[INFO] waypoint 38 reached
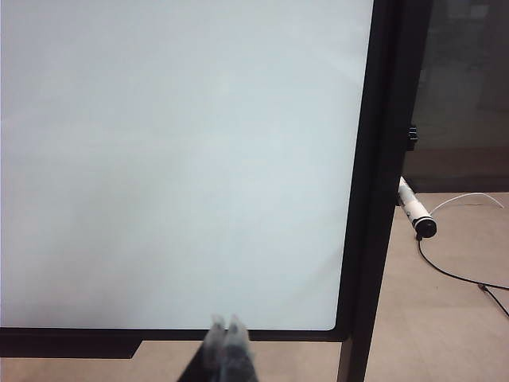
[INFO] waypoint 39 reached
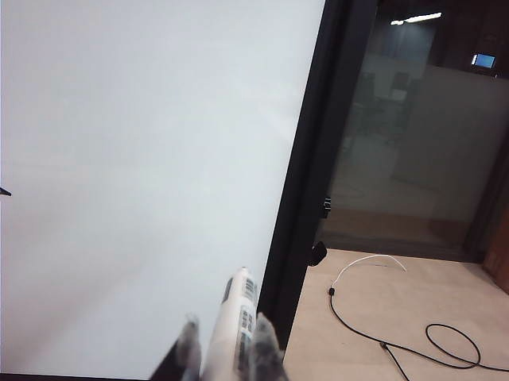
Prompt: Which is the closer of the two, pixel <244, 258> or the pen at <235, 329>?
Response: The closer one is the pen at <235, 329>.

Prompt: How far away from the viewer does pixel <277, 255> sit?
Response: Depth: 13.6in.

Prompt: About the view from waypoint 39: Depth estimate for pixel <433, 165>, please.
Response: Around 92.1in.

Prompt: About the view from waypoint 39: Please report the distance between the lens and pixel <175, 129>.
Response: It's 11.9in away.

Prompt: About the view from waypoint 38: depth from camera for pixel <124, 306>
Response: Depth: 15.4in.

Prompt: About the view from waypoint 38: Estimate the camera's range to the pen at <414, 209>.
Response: Approximately 11.6in.

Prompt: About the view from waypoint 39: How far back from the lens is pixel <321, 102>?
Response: 11.8in from the camera.

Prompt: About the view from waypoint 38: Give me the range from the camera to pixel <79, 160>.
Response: Estimated at 12.6in.

